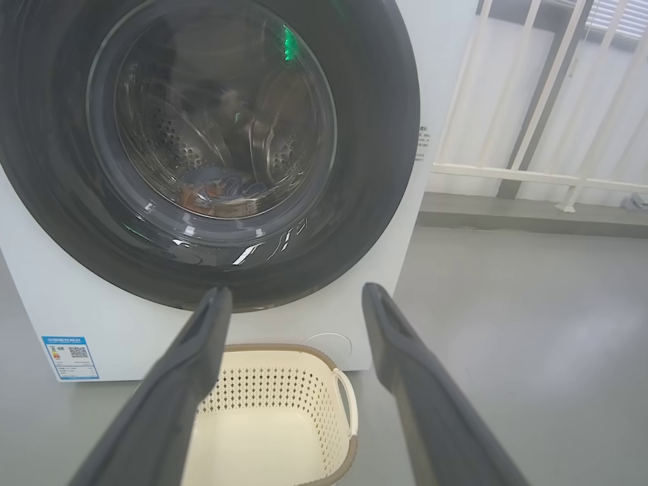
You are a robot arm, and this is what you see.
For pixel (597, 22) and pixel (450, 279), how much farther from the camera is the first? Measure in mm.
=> Approximately 216 mm
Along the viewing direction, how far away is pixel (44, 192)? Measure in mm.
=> Approximately 342 mm
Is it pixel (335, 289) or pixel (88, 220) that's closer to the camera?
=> Pixel (88, 220)
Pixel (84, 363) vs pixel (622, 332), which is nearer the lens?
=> Pixel (84, 363)
